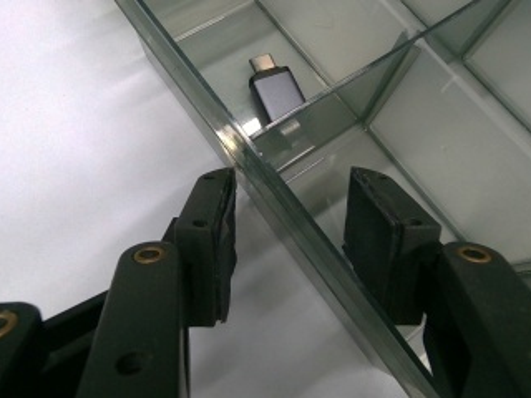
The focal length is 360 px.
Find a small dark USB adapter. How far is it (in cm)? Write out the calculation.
Pixel: (277, 95)
Opposite edges: (253, 94), (293, 74)
Size in the image = sqrt((293 - 253)^2 + (94 - 74)^2) = 45 px
Real size ≈ 1.5 cm
Depth = focal length * real size / size in the image = 360 * 1.5 / 45 = 12.0 cm
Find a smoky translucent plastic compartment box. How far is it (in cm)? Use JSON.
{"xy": [463, 90], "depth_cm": 8.0}
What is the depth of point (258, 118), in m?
0.120
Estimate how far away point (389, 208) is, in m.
0.071
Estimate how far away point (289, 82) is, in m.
0.115
